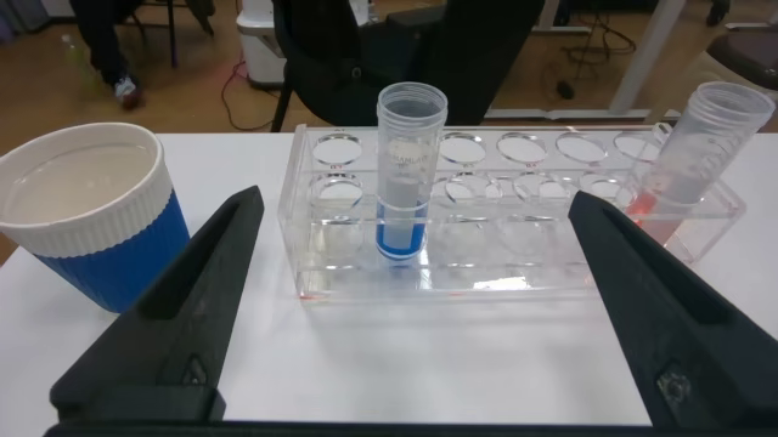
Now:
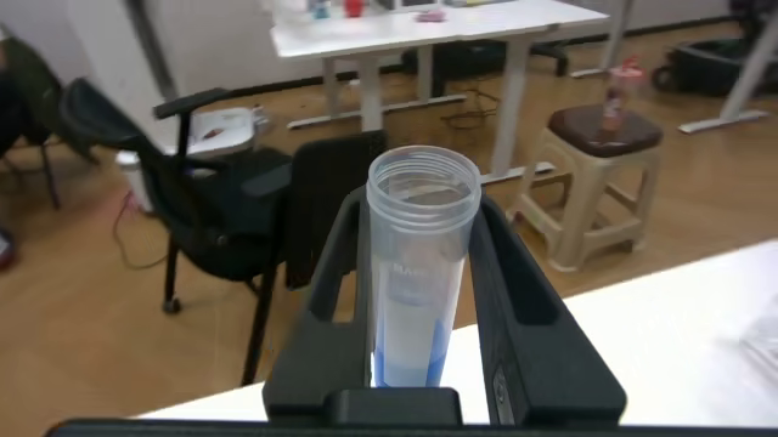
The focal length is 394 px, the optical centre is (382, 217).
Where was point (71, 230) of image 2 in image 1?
[185, 87]
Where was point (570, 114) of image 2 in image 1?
[739, 40]
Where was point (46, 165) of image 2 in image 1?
[171, 23]
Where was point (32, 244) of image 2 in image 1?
[153, 92]
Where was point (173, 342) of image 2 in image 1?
hidden
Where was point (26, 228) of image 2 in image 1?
[148, 78]
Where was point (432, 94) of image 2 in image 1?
[555, 22]
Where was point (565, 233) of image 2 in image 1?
hidden
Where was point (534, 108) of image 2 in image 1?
[671, 55]
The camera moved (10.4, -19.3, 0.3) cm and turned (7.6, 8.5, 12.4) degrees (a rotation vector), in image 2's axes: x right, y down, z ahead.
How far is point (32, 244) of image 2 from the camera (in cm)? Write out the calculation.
Match in image 1: (153, 92)
Lens distortion: small
Corrected for the turn = (153, 92) rotated by (-7.6, -8.5, -12.4) degrees = (56, 199)
Disparity in y = 199 - 244 = -45 px
Pixels from centre = 199 - 217 = -18 px
Depth = (focal length * move down - pixels from centre * move ahead) / disparity = (394 * (-19.3) - (-18) * 0.3) / (-45) = (-7604.2 - (-5.4)) / (-45) = -7598.8 / (-45) = 168.9 cm
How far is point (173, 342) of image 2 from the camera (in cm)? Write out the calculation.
Match in image 1: hidden, so can't triangulate
Depth by eye: about 124.4 cm
